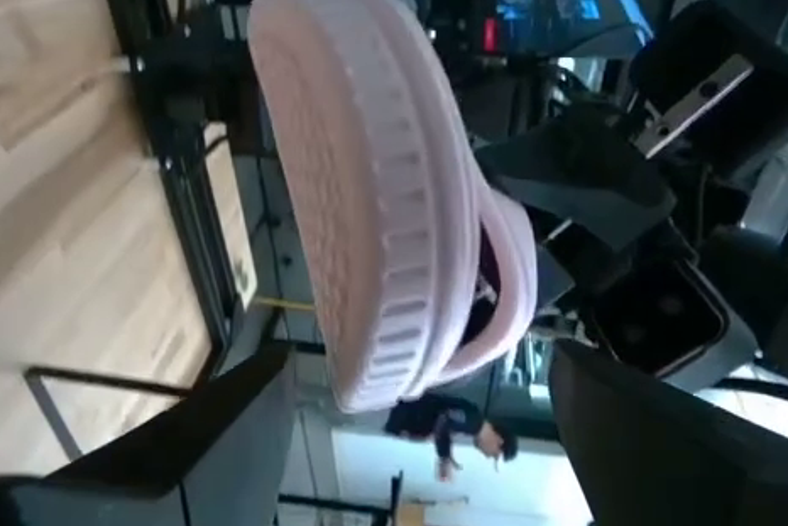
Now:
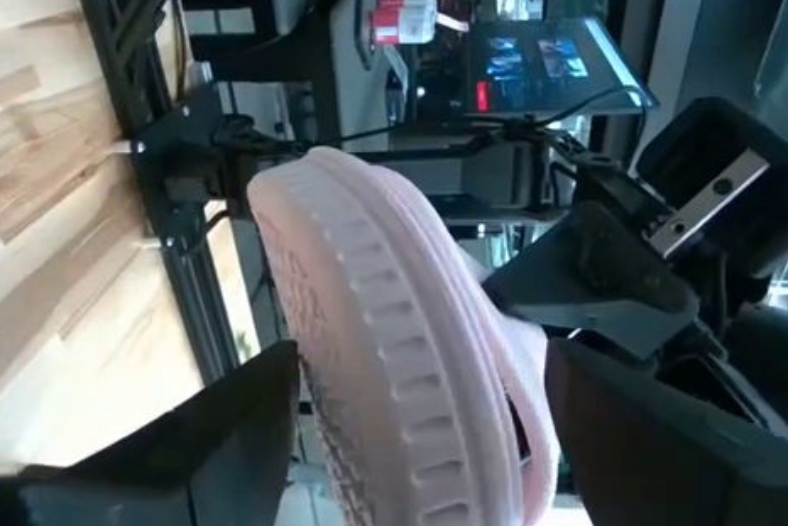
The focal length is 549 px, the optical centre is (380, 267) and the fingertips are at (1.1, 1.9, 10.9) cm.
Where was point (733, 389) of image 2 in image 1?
[703, 292]
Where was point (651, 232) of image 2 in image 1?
[637, 135]
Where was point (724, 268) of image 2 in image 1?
[705, 179]
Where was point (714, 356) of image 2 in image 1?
[687, 259]
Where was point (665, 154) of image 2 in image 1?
[659, 59]
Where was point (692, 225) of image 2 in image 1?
[675, 127]
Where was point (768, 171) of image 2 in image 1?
[752, 74]
